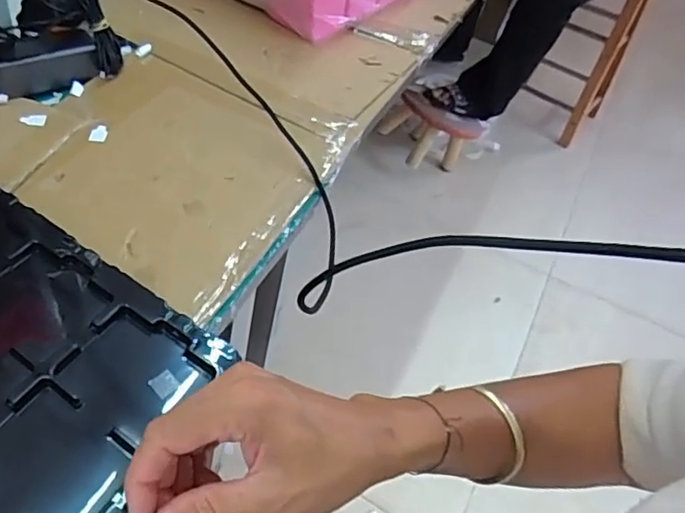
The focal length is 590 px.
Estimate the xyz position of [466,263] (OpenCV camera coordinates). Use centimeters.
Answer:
(29.6, 1.0, 158.8)

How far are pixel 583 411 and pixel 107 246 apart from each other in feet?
1.281

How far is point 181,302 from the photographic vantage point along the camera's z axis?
1.670 feet

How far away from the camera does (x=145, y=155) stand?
60.2 cm

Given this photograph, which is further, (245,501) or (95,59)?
(95,59)

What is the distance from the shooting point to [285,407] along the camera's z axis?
30.2 cm

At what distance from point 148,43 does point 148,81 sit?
6.4 centimetres

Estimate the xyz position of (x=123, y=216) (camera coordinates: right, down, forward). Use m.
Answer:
(-0.213, -0.039, 0.546)

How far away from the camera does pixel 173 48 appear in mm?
730

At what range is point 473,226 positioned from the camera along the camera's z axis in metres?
1.887

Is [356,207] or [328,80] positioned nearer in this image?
[328,80]

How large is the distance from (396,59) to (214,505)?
0.664 m

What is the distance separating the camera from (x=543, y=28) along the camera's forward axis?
1630mm

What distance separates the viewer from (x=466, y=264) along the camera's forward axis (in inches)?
62.51

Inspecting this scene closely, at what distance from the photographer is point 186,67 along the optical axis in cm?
72.1

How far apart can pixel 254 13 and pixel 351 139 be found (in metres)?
0.284

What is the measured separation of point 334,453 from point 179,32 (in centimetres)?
62.0

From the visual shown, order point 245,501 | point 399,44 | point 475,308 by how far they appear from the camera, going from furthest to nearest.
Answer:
1. point 475,308
2. point 399,44
3. point 245,501

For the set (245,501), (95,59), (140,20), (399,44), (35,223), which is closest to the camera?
(245,501)

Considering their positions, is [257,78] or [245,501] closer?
[245,501]

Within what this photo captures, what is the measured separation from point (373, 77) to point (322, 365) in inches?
32.93

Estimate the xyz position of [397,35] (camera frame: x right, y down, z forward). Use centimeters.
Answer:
(7.7, -32.6, 87.0)

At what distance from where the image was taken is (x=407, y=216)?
1.765 metres
